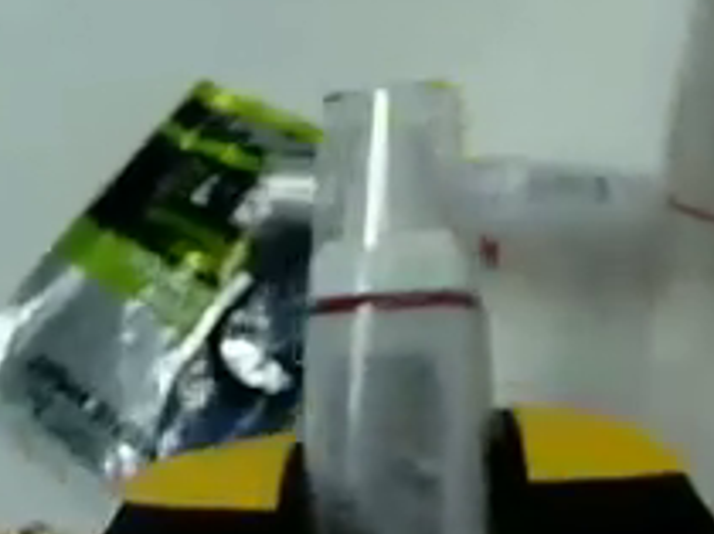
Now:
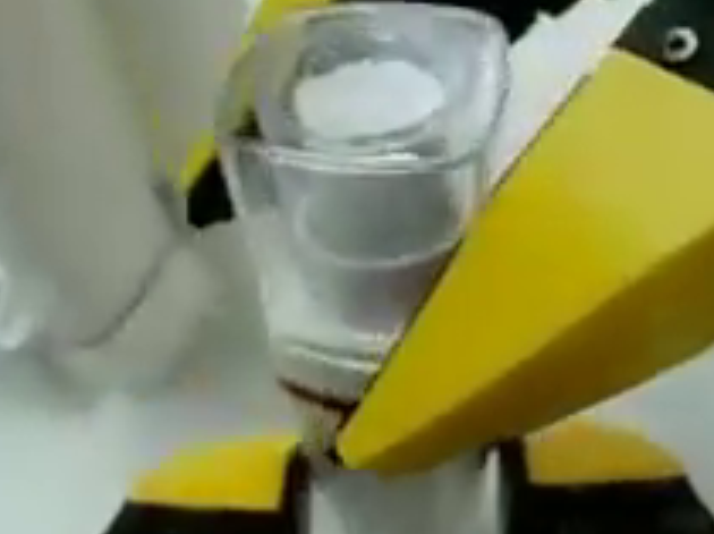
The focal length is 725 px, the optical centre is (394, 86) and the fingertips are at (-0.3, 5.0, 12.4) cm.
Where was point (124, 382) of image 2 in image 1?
[703, 263]
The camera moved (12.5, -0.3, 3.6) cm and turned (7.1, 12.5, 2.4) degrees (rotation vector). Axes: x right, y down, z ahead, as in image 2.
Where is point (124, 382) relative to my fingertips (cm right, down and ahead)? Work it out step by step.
Same point in image 1: (703, 263)
Lens distortion: too large to triangulate
Depth by eye ≈ 17.0 cm
Right of the camera ≈ -7.1 cm
Down from the camera ≈ 7.8 cm
From the fingertips = (right, down, depth) - fingertips = (-7.1, 7.8, 17.0) - (-0.3, 5.0, 12.4) = (-6.8, 2.8, 4.6) cm
Between the fingers? no
